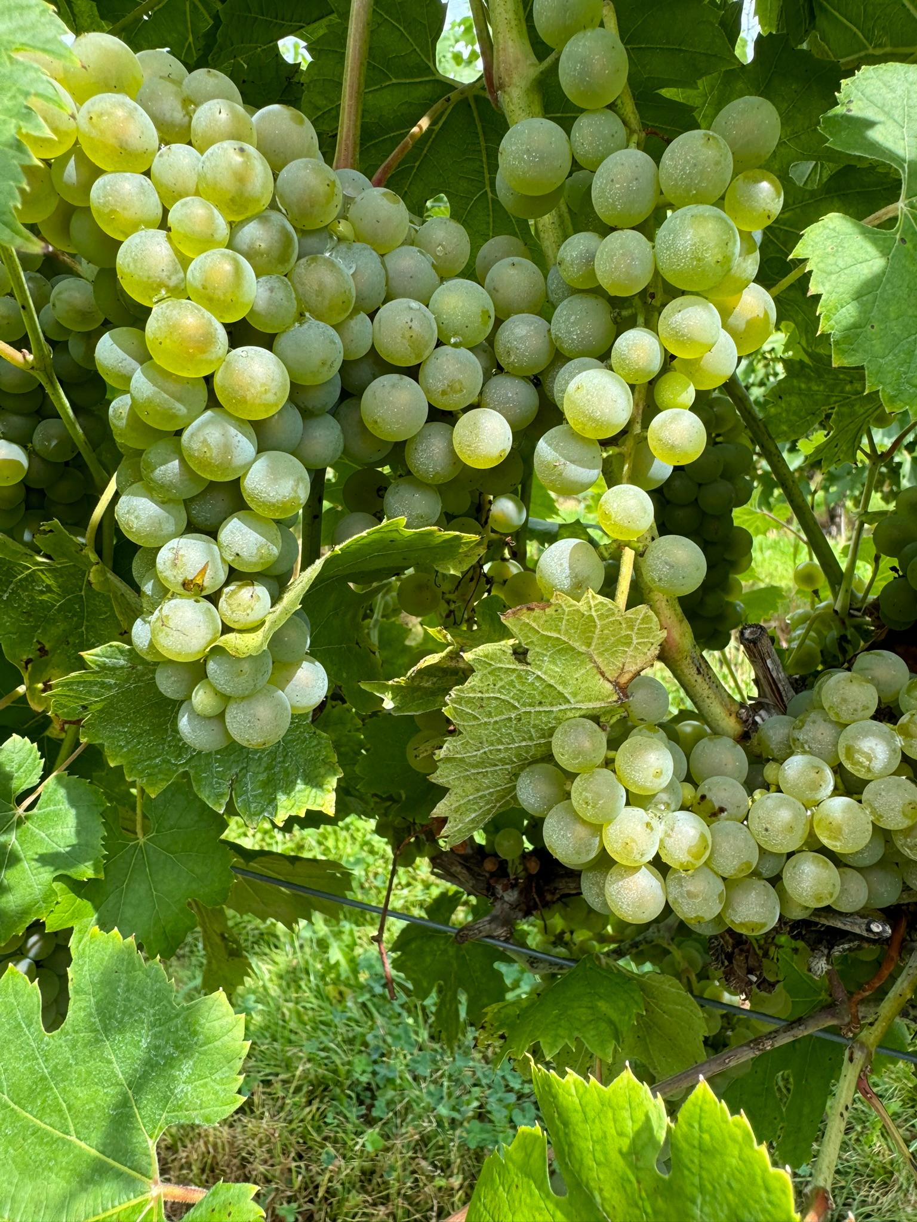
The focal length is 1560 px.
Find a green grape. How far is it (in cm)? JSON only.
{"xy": [696, 247], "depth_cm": 27.6}
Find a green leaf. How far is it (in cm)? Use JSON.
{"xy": [166, 754], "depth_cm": 31.7}
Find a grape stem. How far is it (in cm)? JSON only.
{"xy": [785, 484], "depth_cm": 39.7}
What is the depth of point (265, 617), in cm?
28.1
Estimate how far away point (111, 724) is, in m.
0.313
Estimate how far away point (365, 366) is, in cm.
29.6
